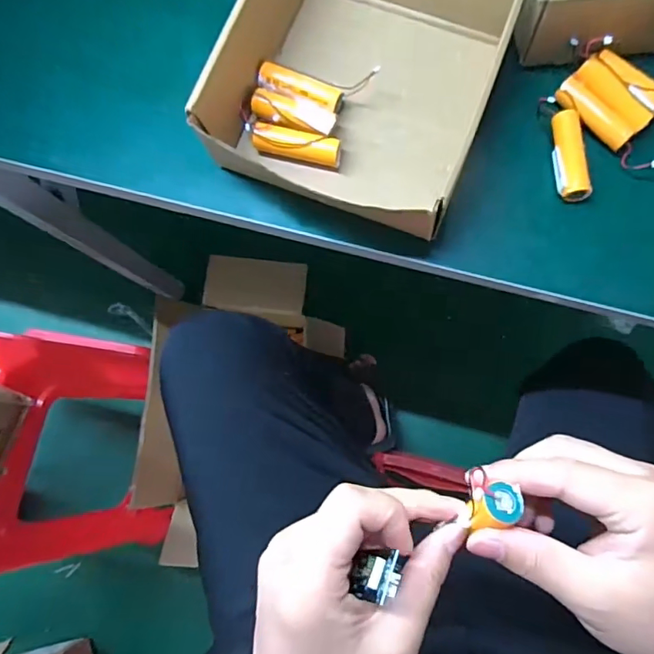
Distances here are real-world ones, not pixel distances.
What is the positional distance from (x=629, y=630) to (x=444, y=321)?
0.920 m

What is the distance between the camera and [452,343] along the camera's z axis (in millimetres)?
1119

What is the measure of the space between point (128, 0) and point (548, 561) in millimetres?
573

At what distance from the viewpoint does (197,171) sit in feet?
1.530

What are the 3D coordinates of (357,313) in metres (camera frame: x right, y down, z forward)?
(0.080, -0.031, 1.129)

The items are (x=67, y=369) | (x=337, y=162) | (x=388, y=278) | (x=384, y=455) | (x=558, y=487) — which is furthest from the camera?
(x=388, y=278)

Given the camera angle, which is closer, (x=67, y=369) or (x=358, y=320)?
(x=67, y=369)

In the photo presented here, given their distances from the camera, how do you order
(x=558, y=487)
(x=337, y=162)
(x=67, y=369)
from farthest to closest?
1. (x=67, y=369)
2. (x=337, y=162)
3. (x=558, y=487)

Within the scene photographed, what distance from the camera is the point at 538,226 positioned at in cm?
40.9

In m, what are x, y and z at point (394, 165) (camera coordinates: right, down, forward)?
(0.060, -0.137, 0.416)

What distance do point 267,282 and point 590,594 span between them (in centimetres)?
84.6

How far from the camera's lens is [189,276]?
3.897ft

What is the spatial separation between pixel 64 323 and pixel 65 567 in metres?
0.549

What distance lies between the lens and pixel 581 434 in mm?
635

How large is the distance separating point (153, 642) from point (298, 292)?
0.943 m

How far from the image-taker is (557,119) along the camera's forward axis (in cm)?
39.6

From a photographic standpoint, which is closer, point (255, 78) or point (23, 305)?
point (255, 78)

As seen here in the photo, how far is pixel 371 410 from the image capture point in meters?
0.962

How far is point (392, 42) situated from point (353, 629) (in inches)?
17.77

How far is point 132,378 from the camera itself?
922 mm

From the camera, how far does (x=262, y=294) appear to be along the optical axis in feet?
3.314

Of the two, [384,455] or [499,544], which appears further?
[384,455]

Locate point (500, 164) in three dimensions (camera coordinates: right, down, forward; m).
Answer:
(0.152, -0.140, 0.414)
